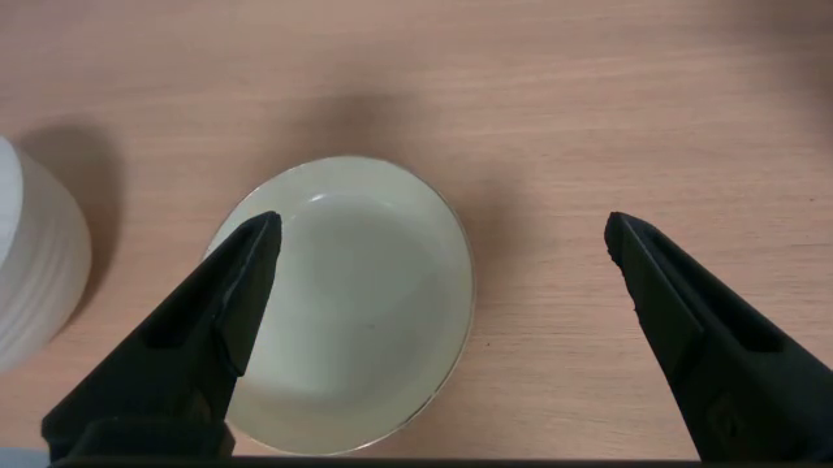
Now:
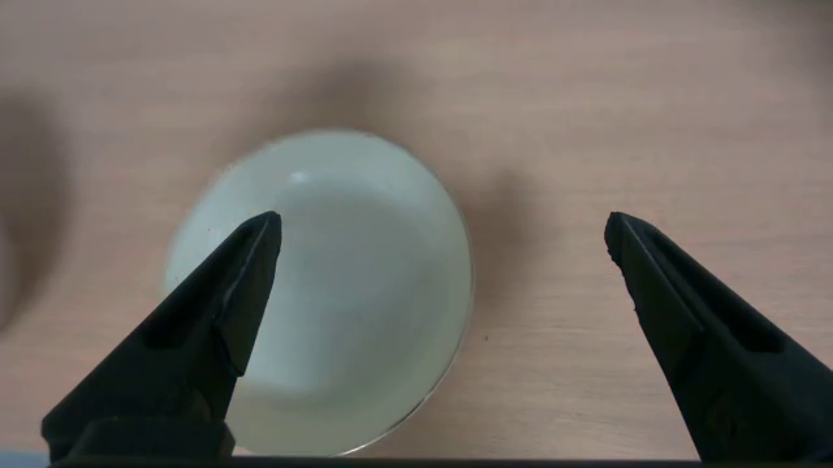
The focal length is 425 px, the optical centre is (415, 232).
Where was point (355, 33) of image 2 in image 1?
[366, 65]
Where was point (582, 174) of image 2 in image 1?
[576, 191]
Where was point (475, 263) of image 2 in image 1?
[476, 274]
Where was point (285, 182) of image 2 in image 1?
[301, 202]
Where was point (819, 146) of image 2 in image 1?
[798, 161]
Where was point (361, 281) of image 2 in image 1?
[370, 292]
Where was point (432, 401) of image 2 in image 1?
[437, 402]
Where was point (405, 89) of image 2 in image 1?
[411, 115]
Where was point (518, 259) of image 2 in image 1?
[517, 270]
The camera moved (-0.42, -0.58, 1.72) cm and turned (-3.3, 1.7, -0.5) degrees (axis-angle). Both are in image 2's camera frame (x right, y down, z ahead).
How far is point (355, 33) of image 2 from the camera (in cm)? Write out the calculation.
Same point in image 1: (366, 65)
Lens distortion: small
Without the rotation = (366, 65) rotated by (3.3, -1.7, 0.5) degrees = (353, 35)
Shift in x = 353 − 355 = -2 px, too small to triangulate
Depth ≈ 29.5 cm
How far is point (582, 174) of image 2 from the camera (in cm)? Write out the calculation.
Same point in image 1: (576, 191)
Lens distortion: small
Without the rotation = (576, 191) rotated by (3.3, -1.7, 0.5) degrees = (563, 168)
Shift in x = 563 − 582 = -19 px
Pixels from centre = 563 − 415 = 148 px
Depth = (focal length × move right − pixels from centre × move ahead) / shift = (425 × (-0.42) − 148 × 1.72) / (-19) = (-178.5 − 254.56) / (-19) = -433.06 / (-19) = 22.8 cm
